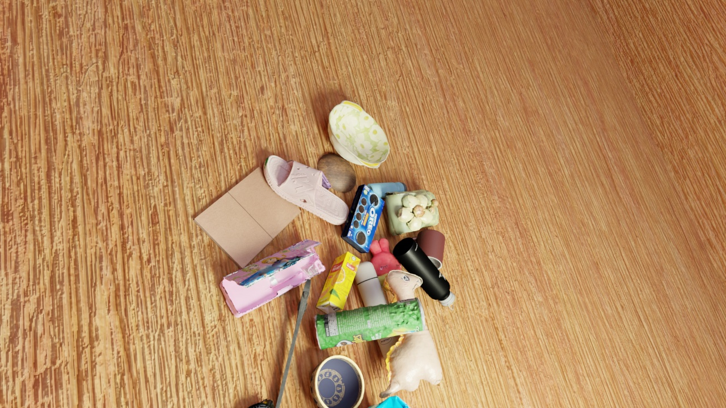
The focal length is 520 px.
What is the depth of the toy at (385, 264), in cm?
125.9
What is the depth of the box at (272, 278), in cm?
106.4
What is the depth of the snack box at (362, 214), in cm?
126.2
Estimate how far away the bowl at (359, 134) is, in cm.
135.1
